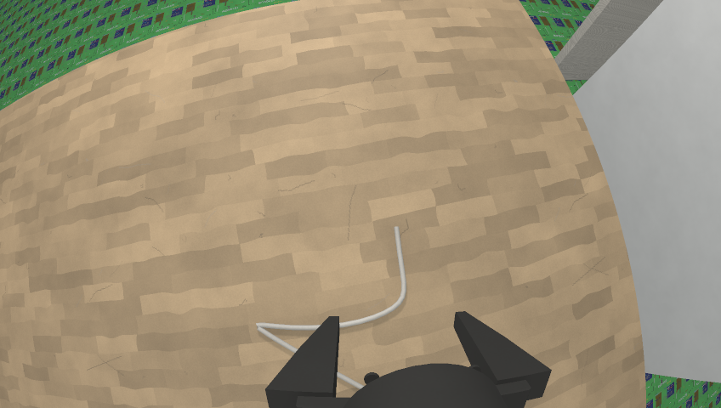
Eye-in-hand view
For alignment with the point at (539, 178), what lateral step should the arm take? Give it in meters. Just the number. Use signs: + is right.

0.117

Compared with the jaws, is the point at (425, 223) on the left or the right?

right

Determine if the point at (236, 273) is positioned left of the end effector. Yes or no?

Yes.

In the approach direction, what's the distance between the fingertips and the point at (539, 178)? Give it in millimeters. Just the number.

75

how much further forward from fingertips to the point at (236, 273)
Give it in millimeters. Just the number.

40

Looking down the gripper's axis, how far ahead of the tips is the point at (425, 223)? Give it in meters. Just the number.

0.058

